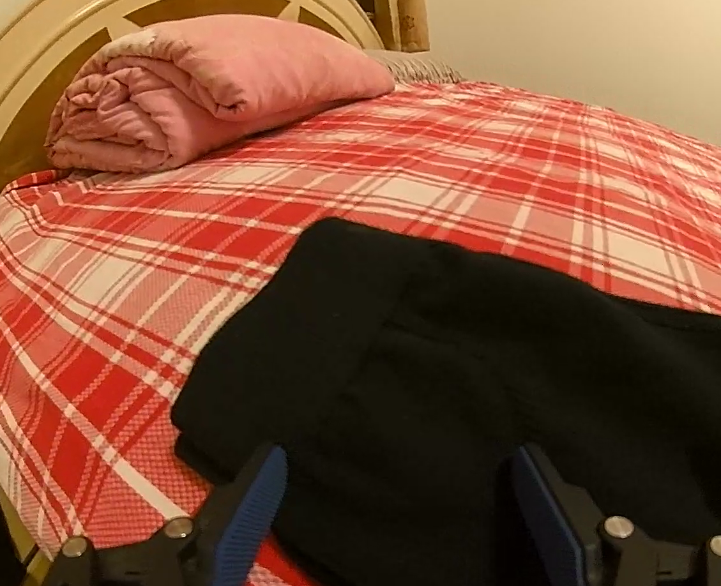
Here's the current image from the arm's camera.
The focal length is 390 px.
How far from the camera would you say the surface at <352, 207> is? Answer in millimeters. It's 268 mm away.
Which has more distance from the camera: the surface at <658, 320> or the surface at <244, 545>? The more distant is the surface at <658, 320>.
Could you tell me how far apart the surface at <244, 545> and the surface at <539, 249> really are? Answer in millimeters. Just about 208 mm.
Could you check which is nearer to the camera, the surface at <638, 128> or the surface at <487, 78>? The surface at <638, 128>, it seems.
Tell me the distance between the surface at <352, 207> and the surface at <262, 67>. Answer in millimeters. 300 mm
